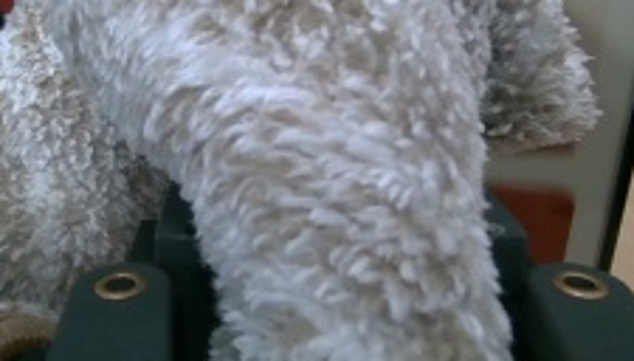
What is the depth value of the cloth at pixel x=288, y=156, in centimetres? Round it. Write numbers in words. -> Seven centimetres.
What is the depth value of point x=455, y=57, in centimetres? Round it. Write numbers in words. -> Eight centimetres.
What is the depth value of point x=12, y=133, in centimetres? Round it. Write numbers in words. -> Ten centimetres.
